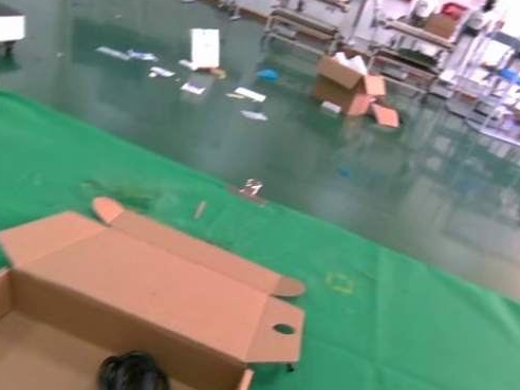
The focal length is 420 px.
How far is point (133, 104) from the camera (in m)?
2.871
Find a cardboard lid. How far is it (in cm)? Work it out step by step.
Pixel: (67, 251)
Edges: (14, 227), (299, 345)
Size in pixels = √((299 − 14)² + (345 − 227)²) = 308 px
Actual size ≈ 32.5 cm
Distance from the camera = focal length × actual size / size in pixels = 420 × 32.5 / 308 = 44.3 cm
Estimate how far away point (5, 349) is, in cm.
36.8
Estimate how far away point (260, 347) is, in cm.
40.3
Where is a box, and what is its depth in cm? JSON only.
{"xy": [88, 294], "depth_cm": 38.1}
